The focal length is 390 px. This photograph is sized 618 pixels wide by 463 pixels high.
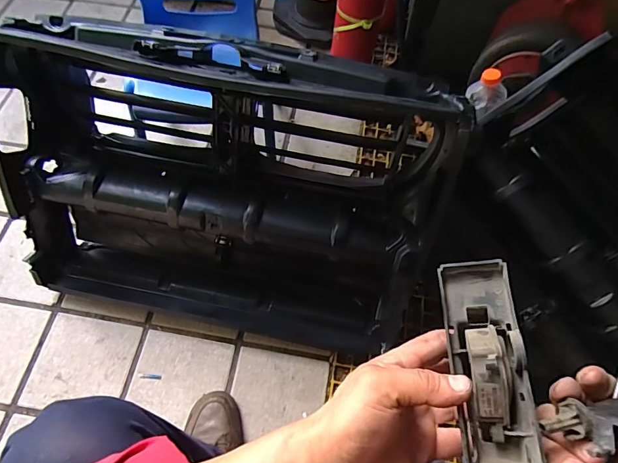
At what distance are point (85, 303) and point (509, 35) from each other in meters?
1.195

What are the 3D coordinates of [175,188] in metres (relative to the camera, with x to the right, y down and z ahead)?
(-0.256, -0.081, 0.740)

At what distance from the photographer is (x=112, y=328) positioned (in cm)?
87.0

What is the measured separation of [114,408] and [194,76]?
0.452m

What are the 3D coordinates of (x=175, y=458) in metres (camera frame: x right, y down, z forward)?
(-0.094, 0.160, 0.266)

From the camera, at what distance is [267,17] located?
4.645 ft

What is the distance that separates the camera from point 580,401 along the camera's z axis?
261mm

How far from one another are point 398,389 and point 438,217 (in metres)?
0.418

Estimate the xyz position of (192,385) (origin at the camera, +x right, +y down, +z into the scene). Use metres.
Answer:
(-0.254, 0.337, 0.828)

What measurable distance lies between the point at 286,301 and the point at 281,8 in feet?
3.430

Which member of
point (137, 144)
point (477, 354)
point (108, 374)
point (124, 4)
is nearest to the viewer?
point (477, 354)

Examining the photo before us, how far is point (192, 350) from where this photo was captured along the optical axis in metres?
0.861

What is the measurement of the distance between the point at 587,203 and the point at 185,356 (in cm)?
92.0

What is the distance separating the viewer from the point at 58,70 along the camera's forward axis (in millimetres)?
728

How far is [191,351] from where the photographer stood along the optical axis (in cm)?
85.9

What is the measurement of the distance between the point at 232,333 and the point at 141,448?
0.622 m

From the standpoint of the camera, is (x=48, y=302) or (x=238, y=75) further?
(x=48, y=302)

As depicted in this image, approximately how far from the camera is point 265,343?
0.872 m

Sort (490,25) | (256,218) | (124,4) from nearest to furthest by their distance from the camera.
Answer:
(256,218) < (490,25) < (124,4)

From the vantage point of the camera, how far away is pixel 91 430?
1.030 ft

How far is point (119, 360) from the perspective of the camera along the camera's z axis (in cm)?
84.1

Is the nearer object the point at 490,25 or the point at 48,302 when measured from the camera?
the point at 48,302
